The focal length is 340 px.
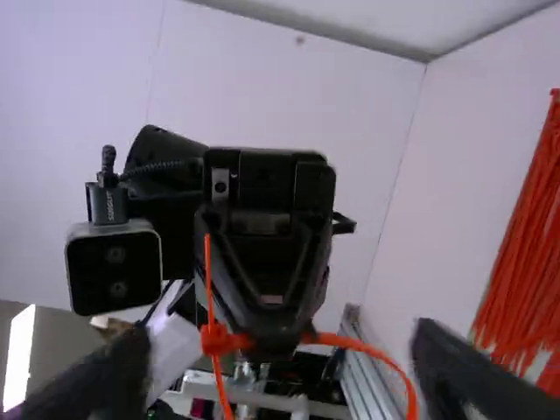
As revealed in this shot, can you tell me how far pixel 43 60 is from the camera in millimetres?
744

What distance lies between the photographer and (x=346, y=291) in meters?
0.892

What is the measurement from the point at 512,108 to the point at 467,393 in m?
0.557

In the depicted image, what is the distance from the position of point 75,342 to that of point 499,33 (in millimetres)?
3596

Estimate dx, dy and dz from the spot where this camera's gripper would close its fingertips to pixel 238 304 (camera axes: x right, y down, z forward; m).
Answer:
(-0.015, -0.004, 0.023)

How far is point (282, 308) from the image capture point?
0.116m

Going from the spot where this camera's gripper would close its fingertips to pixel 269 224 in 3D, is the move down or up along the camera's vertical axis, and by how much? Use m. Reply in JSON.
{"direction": "up", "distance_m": 0.030}

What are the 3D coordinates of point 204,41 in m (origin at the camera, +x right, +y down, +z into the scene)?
(-0.171, -0.384, 0.759)

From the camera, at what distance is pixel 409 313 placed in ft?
2.151

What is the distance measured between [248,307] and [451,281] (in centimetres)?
53.0

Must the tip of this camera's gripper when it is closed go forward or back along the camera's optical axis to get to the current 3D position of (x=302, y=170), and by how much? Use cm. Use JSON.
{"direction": "forward", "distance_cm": 7.0}

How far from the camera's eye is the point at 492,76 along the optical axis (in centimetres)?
55.8

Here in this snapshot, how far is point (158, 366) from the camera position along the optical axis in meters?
0.296

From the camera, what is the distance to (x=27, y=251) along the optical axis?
2.672 ft

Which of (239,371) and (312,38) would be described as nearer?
(312,38)

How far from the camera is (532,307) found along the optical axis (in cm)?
39.2

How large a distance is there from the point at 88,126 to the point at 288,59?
18.81 inches

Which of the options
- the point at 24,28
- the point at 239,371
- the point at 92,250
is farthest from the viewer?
the point at 239,371

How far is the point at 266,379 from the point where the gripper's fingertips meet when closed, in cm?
199.6

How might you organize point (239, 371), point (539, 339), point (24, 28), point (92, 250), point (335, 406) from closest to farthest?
point (92, 250)
point (539, 339)
point (24, 28)
point (335, 406)
point (239, 371)

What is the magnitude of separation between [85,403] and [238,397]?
4.069ft

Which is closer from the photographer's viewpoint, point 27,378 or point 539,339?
point 539,339

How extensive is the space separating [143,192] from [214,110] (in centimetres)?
60.7

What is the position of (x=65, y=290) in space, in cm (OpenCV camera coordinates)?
(-53.2, 18.9, 83.8)

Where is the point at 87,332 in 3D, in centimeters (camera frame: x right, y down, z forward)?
(-174.9, 107.7, 308.0)

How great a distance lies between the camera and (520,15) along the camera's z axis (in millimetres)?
548
